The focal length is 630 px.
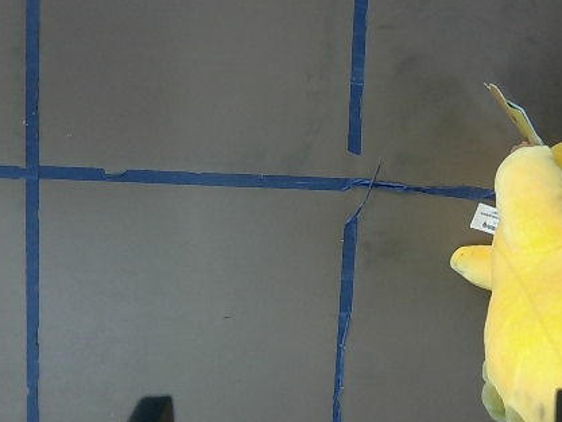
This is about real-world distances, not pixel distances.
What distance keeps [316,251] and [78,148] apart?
19.6 cm

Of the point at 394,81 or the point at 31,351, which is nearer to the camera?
the point at 394,81

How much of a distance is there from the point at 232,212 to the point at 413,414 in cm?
21.4

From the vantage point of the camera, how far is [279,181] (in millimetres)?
476

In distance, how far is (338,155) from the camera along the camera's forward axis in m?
0.471

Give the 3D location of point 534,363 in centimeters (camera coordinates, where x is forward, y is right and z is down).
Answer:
(31.1, 12.7, 7.6)

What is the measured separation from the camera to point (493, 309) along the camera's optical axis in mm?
352

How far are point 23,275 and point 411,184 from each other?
30.7 cm

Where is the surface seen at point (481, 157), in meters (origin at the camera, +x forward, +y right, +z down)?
(0.466, 0.152, -0.041)

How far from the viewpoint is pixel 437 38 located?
454 millimetres

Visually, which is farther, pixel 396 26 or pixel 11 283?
pixel 11 283

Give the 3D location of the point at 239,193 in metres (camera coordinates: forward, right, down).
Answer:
(0.479, -0.032, -0.014)

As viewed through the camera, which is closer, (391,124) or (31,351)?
(391,124)

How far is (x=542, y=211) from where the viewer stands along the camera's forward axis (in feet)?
1.105

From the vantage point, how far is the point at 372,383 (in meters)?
0.496

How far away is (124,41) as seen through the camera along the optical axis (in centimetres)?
46.6

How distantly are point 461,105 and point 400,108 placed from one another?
0.046 metres

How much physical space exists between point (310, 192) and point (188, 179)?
3.68 inches

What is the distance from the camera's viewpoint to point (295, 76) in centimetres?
46.3

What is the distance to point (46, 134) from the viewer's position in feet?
1.571

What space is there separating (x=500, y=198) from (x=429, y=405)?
209 millimetres
